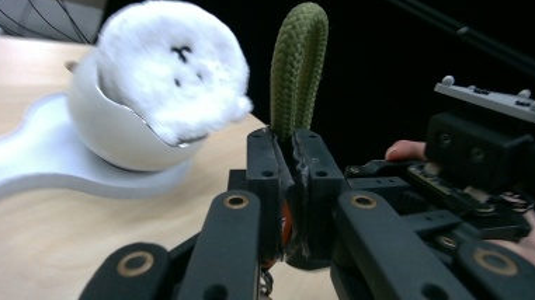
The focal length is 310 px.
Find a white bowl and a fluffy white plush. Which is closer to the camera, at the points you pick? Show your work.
White bowl: pixel (114, 132), depth ~ 24.1 cm
Fluffy white plush: pixel (172, 65), depth ~ 27.3 cm
Depths: 24.1 < 27.3
Closer: white bowl
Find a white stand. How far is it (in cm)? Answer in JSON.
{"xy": [40, 157], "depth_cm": 25.3}
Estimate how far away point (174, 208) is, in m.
0.299
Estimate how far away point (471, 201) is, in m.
0.162
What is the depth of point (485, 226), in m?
0.145
